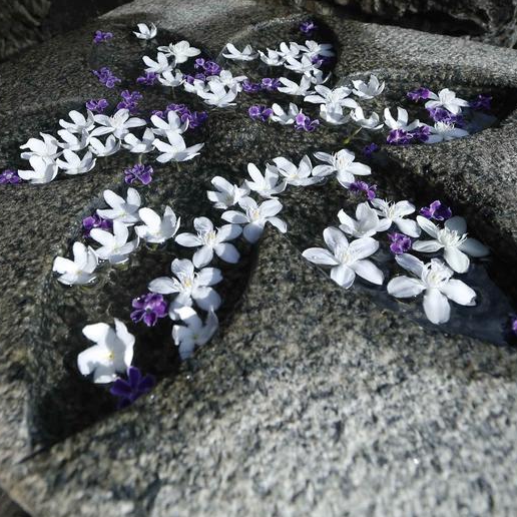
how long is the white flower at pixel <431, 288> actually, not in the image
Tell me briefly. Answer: About 0.042m.
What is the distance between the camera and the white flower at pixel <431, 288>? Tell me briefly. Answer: Estimated at 0.310m.
